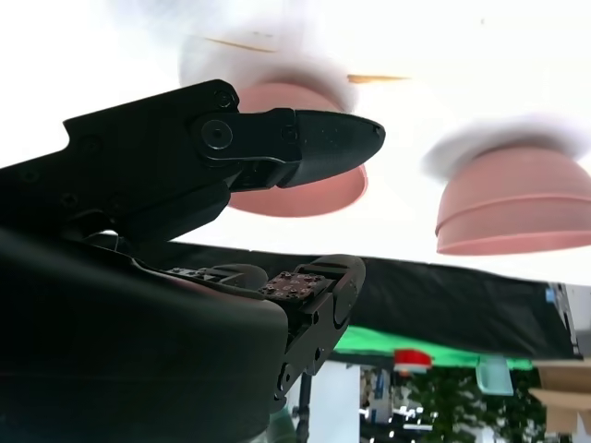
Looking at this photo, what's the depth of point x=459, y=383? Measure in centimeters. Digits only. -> 344.8
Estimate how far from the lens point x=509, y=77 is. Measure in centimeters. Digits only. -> 22.5
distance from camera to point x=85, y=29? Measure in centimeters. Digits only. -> 20.2
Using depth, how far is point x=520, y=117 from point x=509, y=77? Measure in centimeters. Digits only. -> 4.7
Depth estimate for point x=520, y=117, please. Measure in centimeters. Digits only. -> 26.0
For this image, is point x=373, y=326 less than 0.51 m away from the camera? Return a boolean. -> False
